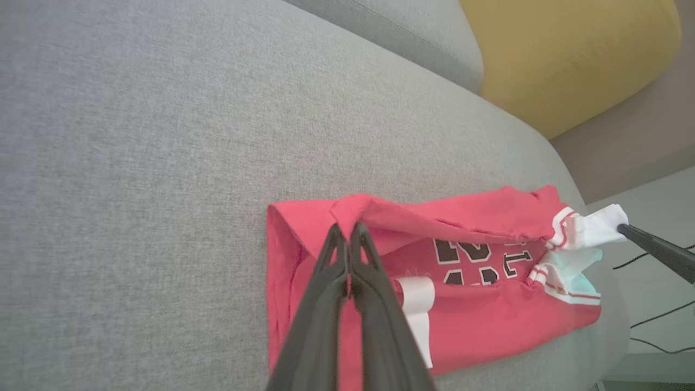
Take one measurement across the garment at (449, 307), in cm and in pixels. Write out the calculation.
Real span ≈ 12.9 cm
Edges: (444, 199), (452, 369)
Span in the image = √((452 − 444)² + (369 − 199)²) = 170 px
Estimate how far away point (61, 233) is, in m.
0.115
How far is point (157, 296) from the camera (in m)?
0.126
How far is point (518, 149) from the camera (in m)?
0.434
